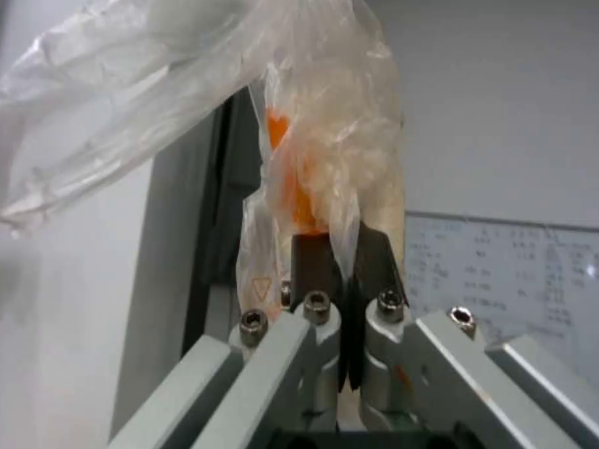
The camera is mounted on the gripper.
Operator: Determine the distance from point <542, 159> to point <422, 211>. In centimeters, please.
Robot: Approximately 70.9 centimeters
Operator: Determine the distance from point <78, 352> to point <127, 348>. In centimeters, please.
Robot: Approximately 12.0 centimeters
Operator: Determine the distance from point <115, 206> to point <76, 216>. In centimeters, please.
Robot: Approximately 11.4 centimeters
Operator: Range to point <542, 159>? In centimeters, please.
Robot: Approximately 181.9 centimeters
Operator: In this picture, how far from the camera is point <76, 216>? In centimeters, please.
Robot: Approximately 78.4 centimeters
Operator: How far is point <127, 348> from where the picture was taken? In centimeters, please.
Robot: Approximately 71.6 centimeters
